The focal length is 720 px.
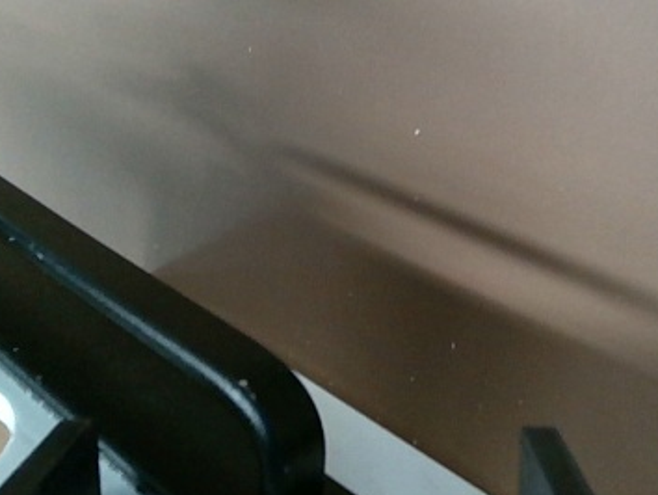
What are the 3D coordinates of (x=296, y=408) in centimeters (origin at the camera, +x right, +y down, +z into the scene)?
(-0.7, 3.6, 16.6)

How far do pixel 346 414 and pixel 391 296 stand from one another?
0.10 m

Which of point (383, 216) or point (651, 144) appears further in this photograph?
point (383, 216)

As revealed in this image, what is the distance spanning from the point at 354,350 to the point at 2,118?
0.995ft

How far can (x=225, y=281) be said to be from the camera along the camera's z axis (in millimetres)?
382

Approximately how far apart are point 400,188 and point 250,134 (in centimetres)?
8.6

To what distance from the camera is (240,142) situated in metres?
0.34

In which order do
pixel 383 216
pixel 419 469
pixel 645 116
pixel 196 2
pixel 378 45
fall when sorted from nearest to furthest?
pixel 419 469 → pixel 645 116 → pixel 378 45 → pixel 383 216 → pixel 196 2

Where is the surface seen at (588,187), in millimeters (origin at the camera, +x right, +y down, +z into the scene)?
(88, -20, 239)

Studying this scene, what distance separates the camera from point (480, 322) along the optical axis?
0.29 metres

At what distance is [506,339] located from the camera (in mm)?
280

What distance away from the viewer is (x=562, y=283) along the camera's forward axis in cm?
25.7

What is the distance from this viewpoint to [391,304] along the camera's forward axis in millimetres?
313

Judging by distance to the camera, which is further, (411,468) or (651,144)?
(651,144)

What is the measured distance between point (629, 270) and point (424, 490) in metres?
0.11

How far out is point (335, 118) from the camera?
299 mm

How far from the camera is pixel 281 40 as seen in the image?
0.30 meters

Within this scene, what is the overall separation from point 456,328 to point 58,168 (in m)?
0.29

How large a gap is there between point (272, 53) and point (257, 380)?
0.609 ft

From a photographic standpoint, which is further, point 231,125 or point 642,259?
point 231,125

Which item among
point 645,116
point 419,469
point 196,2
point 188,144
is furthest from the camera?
point 188,144

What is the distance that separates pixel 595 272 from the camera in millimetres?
248

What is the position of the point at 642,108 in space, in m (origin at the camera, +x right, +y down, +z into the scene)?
(0.099, -0.043, 0.219)
